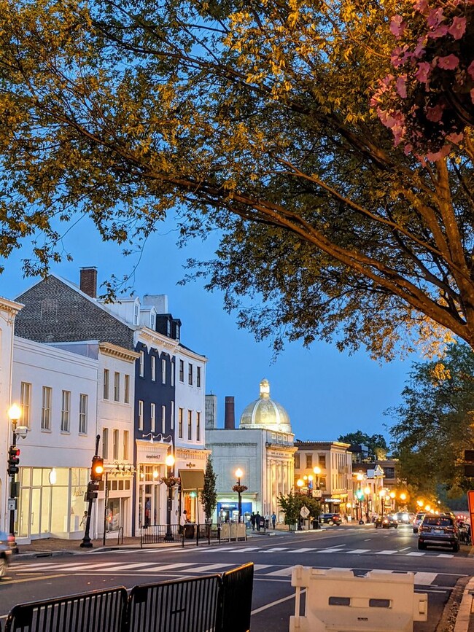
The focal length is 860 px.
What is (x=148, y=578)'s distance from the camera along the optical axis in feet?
63.3

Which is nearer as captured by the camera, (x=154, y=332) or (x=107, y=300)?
(x=107, y=300)

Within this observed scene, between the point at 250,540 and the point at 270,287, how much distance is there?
3223 centimetres

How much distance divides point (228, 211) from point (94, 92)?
10.2 ft

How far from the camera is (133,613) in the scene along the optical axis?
760 cm

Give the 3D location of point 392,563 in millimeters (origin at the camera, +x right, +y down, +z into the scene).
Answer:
(4773, 7578, 26375)

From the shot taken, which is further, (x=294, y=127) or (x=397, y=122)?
(x=294, y=127)

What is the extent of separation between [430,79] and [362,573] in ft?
60.0

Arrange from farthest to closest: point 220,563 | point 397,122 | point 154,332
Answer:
1. point 154,332
2. point 220,563
3. point 397,122

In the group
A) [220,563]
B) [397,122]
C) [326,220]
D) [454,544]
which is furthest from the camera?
[454,544]

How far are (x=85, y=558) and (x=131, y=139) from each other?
21070 mm

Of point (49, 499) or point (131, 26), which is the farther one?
point (49, 499)

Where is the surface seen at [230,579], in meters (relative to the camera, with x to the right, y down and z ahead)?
(-0.08, 2.86, 9.33)

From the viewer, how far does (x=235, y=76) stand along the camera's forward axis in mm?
12859

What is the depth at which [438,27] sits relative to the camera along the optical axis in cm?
505

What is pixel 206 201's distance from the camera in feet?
41.2

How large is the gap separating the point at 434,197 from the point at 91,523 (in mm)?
36896

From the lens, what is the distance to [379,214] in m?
15.5

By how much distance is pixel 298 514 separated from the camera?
6788cm

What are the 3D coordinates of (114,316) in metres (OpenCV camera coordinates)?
(-7.48, 0.04, 52.34)

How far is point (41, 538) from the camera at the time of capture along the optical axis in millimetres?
41375

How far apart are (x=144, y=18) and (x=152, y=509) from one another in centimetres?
4517

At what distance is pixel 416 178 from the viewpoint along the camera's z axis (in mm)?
12156
